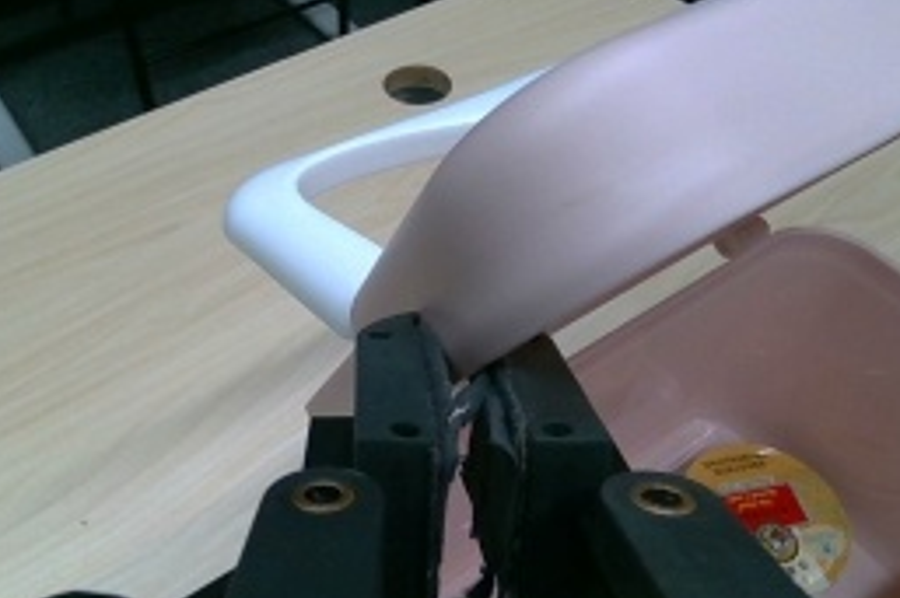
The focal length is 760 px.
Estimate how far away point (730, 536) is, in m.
0.064
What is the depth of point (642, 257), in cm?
8.8
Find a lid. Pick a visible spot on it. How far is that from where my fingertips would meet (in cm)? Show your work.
Where the fingertips would meet: at (449, 393), depth ≈ 11.4 cm
Lid: at (730, 134), depth ≈ 8.7 cm
Ahead = object depth - fingertip depth = 8.7 - 11.4 = -2.7 cm
Right of the fingertips ≈ 3.0 cm
Down from the fingertips ≈ -3.1 cm
Total distance = √(ahead² + right² + down²) = √((-2.7)² + 3.0² + (-3.1)²) = 5.1 cm
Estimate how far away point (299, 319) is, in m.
0.416
